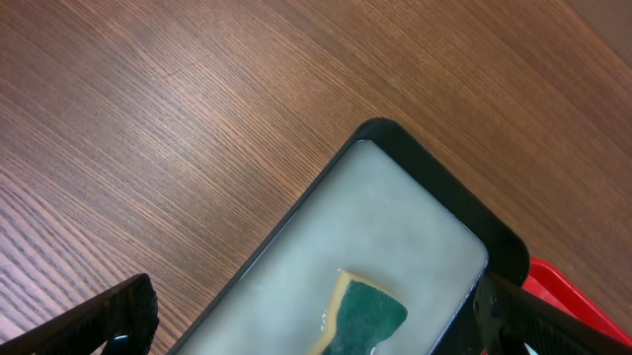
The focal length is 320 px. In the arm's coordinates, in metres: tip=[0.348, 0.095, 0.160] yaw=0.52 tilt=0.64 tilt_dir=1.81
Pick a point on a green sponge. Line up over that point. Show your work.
Green sponge: at (367, 315)
Where the gripper would land: (271, 250)
Gap right in the picture ≈ 0.071 m
Gap up in the picture ≈ -0.045 m
Picture right, in the arm's axes = (cos(yaw), sin(yaw)) = (cos(0.52), sin(0.52)) = (0.868, 0.497)
Picture up, in the arm's axes = (-sin(yaw), cos(yaw)) = (-0.497, 0.868)
Move = gap right × picture right + gap up × picture up = 0.071 × (0.868, 0.497) + (-0.045) × (-0.497, 0.868) = (0.084, -0.004) m
New position = tip + move = (0.348, 0.095) + (0.084, -0.004) = (0.432, 0.091) m
Distance to move = √(0.084² + (-0.004)²) = 0.084 m
Lined up already (within 0.02 m)? 0.084 ≥ 0.02, so no
